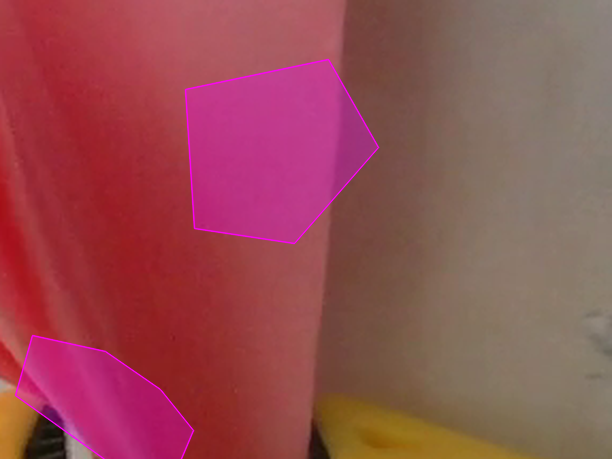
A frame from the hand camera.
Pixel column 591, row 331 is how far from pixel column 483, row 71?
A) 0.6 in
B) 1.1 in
B) 1.1 in
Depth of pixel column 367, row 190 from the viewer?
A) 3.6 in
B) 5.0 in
A) 3.6 in
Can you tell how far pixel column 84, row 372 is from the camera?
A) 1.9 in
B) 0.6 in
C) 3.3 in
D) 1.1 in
C) 3.3 in
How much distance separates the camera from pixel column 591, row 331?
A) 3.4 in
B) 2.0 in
A) 3.4 in
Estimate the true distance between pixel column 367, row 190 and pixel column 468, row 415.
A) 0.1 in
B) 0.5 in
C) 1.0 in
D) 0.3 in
C) 1.0 in
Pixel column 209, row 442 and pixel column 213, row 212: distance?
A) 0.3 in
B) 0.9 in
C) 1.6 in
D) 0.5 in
B) 0.9 in
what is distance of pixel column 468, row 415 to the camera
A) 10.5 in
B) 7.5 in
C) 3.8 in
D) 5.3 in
C) 3.8 in
